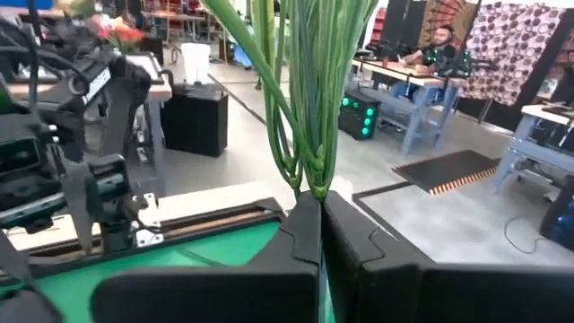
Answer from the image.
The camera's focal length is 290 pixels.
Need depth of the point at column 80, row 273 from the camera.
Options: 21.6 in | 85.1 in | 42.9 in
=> 21.6 in
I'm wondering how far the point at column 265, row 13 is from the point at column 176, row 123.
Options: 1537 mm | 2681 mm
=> 2681 mm
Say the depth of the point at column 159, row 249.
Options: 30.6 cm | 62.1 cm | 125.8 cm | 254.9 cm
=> 62.1 cm
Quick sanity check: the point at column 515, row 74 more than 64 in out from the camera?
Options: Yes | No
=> Yes
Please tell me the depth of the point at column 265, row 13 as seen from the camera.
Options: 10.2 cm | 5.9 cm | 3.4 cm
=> 10.2 cm
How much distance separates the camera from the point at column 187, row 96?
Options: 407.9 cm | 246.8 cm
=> 246.8 cm
